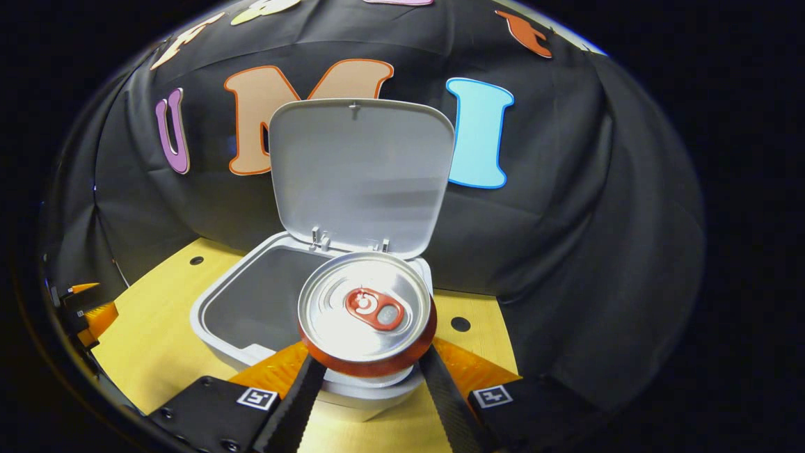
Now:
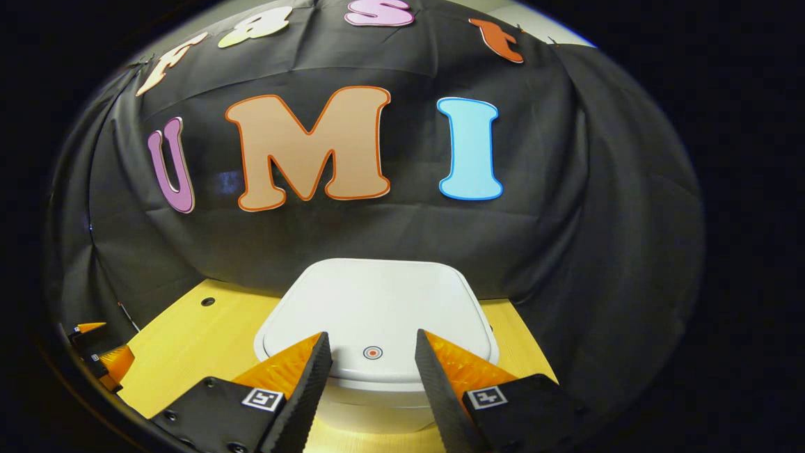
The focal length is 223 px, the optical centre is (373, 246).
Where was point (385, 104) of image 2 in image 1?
[386, 78]
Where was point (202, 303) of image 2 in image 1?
[191, 262]
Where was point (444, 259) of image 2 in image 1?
[431, 244]
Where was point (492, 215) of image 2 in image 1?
[491, 206]
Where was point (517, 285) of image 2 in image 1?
[507, 284]
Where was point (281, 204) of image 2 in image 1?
[269, 170]
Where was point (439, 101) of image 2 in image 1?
[448, 81]
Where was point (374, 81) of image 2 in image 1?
[379, 55]
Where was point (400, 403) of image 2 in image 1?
hidden
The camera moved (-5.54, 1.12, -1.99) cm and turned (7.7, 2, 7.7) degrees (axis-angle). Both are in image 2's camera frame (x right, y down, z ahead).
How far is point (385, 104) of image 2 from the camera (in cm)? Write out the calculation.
In image 1: (386, 78)
Lens distortion: too large to triangulate
Depth by eye ≈ 38.0 cm
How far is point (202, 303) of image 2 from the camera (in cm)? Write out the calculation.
In image 1: (191, 262)
Lens distortion: too large to triangulate
Depth by eye ≈ 54.0 cm
